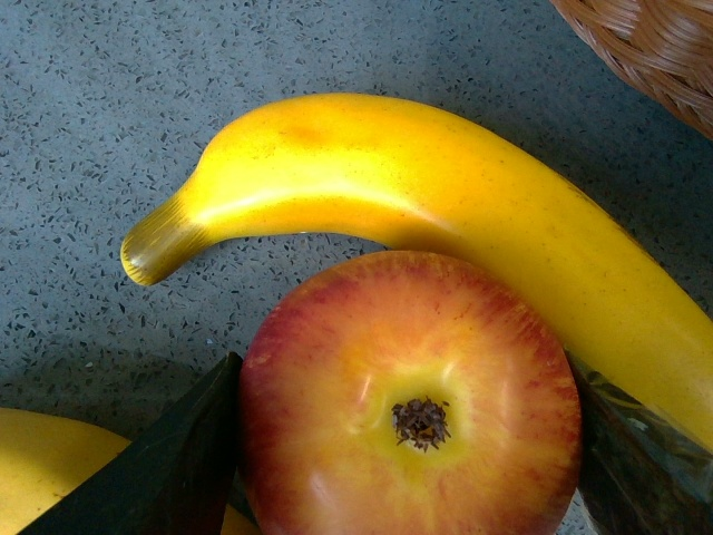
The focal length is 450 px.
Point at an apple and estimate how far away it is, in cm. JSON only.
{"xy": [409, 401], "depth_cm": 7.3}
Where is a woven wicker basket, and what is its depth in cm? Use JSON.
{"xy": [654, 41], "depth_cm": 13.7}
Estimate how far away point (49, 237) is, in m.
0.156
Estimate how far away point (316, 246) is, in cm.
15.2
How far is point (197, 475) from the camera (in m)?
0.074
